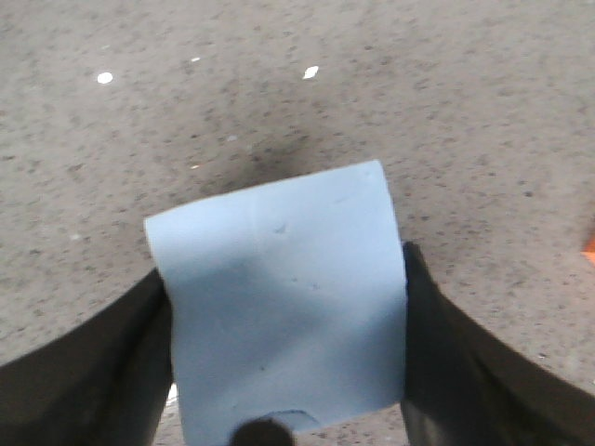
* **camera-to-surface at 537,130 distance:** 25.2 cm.
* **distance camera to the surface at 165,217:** 10.3 cm.
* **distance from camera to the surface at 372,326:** 10.7 cm.
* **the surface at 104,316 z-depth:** 8.7 cm.
